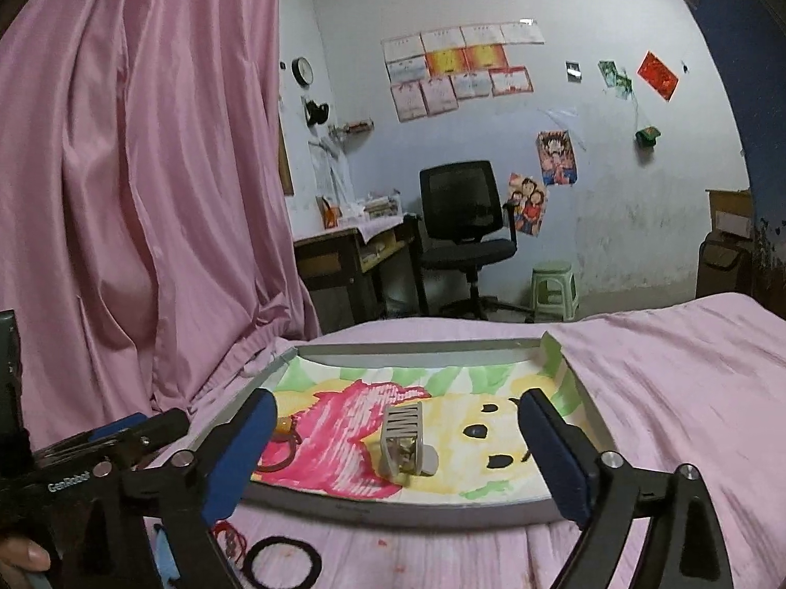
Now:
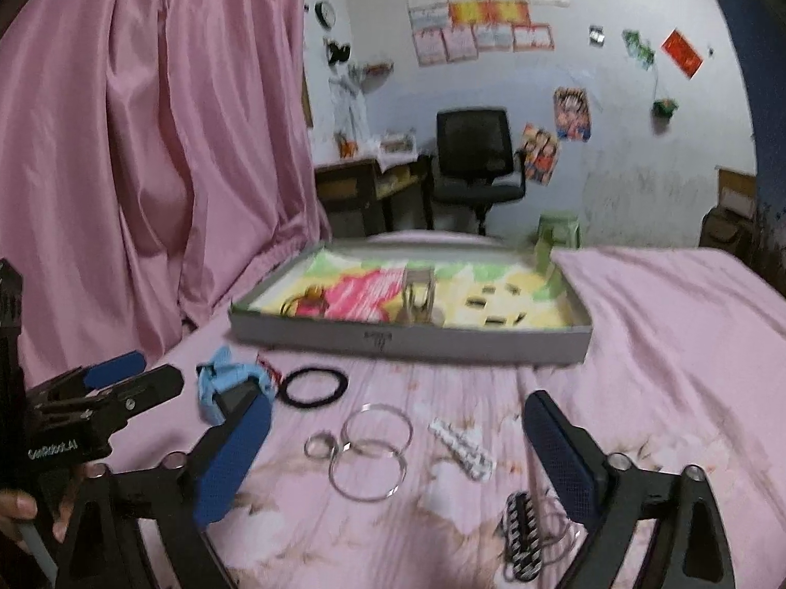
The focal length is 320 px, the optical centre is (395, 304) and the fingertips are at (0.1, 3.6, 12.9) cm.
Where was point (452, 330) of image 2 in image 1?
[449, 505]
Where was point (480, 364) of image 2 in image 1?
[482, 531]
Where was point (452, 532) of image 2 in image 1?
out of view
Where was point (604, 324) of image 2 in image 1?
[630, 440]
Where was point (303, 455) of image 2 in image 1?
out of view
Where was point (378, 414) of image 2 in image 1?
out of view
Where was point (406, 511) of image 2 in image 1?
out of view
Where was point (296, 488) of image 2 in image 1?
out of view
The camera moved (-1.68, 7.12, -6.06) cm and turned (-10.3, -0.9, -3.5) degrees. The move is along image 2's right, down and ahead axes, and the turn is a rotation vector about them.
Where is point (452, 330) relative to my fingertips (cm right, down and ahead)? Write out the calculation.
In image 1: (449, 505)
Lens distortion: too large to triangulate
Estimated depth ≈ 23.7 cm
Right of the camera = (x - centre x) × depth / focal length = (452 - 395) × 23.7 / 320 = 4.2 cm
Down from the camera = (y - centre y) × depth / focal length = (330 - 304) × 23.7 / 320 = 1.9 cm
Offset = (right, down, depth) - fingertips = (4.2, 1.9, 23.7) - (0.1, 3.6, 12.9) = (4.1, -1.7, 10.8) cm
Would closing now pinch that exact spot? no
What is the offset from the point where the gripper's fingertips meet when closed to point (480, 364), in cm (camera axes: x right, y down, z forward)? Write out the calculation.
In image 1: (482, 531)
Lens distortion: too large to triangulate
Estimated depth ≈ 24.7 cm
Right of the camera ≈ 6.8 cm
Down from the camera ≈ 4.9 cm
Offset = (right, down, depth) - fingertips = (6.8, 4.9, 24.7) - (0.1, 3.6, 12.9) = (6.7, 1.3, 11.8) cm
Would closing now pinch that exact spot? no
